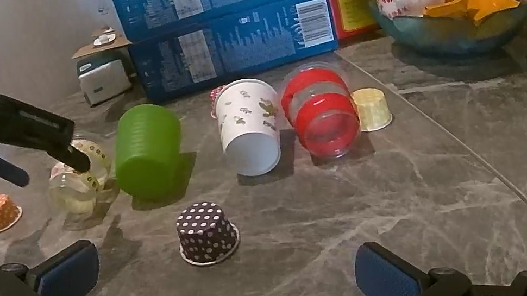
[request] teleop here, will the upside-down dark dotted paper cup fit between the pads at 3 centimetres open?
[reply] No.
